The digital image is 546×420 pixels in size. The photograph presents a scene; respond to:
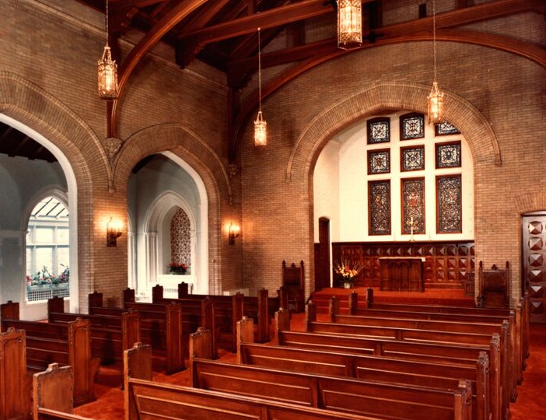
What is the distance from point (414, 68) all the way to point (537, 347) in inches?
267

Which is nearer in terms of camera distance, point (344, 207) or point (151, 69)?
point (151, 69)

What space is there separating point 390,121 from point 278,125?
4056mm

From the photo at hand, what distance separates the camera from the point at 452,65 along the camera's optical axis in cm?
1171

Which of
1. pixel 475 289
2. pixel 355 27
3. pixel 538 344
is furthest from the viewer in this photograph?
pixel 475 289

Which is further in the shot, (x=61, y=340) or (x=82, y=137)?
(x=82, y=137)

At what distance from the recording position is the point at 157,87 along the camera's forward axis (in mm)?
11748

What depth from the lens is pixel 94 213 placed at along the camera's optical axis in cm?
1005

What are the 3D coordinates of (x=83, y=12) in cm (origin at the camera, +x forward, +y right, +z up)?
(997, -381, 398)

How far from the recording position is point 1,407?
5210mm

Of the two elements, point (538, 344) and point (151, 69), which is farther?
point (151, 69)

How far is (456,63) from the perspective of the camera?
38.3 ft

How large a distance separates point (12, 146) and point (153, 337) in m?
7.33

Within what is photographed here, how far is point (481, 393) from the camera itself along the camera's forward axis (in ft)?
12.7

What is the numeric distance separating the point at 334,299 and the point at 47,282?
34.3ft

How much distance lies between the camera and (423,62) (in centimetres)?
1199

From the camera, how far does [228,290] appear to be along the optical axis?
13.6 meters

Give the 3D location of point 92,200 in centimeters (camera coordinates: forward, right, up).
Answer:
(1003, -362, 20)

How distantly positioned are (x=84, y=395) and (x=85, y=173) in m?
5.13

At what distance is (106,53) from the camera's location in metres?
7.50

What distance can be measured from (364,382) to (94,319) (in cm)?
563

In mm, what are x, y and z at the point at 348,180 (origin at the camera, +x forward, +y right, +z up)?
(16382, 2455, 955)

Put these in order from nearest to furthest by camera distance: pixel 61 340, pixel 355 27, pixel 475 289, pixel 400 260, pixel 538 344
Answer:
pixel 355 27 → pixel 61 340 → pixel 538 344 → pixel 475 289 → pixel 400 260
